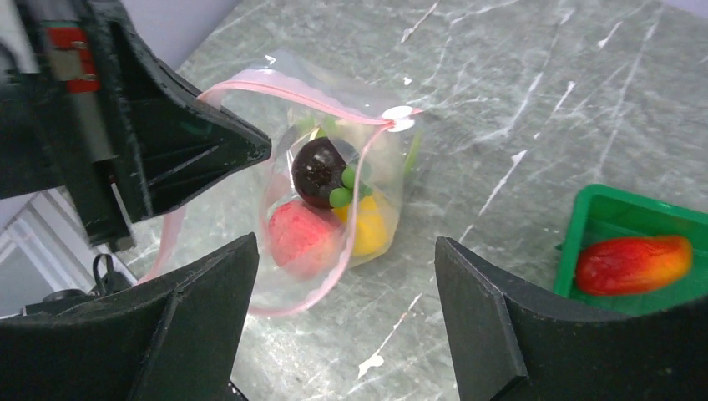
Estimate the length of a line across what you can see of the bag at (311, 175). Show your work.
True span ≈ 23.0 cm
Edges: (249, 190), (418, 150)
Apparent span = √((418 - 249)² + (190 - 150)²) = 174 px
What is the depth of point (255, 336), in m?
0.430
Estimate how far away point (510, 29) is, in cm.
49.0
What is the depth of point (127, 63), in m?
0.133
